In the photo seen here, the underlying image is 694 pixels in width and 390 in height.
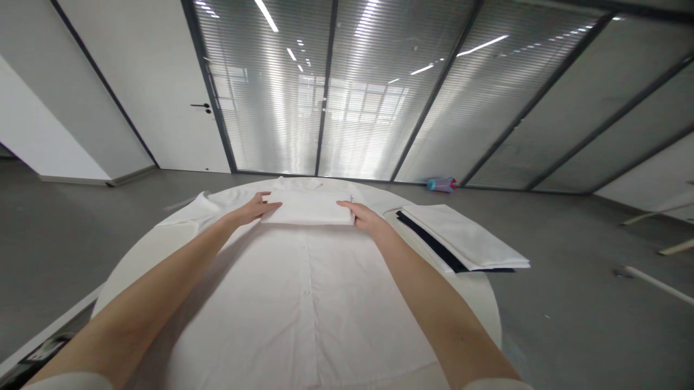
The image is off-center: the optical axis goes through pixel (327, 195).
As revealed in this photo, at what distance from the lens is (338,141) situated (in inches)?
240.12

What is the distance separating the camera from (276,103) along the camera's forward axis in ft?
10.448

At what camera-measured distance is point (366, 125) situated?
20.415 ft

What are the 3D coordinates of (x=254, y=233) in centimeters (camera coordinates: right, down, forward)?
(-18.5, 12.9, 43.7)

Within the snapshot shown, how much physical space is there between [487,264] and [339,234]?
0.303 meters

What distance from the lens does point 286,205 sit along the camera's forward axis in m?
0.448

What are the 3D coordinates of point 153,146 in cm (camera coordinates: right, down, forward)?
(-206.6, -77.3, 204.0)

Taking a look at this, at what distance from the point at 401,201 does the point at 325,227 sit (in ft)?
1.093

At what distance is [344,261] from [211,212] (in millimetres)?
422

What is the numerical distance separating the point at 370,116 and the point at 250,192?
6952 millimetres

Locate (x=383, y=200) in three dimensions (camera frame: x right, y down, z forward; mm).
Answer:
(208, 24, 635)

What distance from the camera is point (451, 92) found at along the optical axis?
2358mm

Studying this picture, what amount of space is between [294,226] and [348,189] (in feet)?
1.010

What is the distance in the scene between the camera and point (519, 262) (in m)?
0.343

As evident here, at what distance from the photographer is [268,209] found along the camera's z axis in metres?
0.428

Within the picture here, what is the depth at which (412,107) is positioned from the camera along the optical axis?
457.6 centimetres

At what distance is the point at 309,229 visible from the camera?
46.9cm

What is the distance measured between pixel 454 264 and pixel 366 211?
0.227m

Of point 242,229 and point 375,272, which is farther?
point 242,229

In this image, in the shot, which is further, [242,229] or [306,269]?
[242,229]
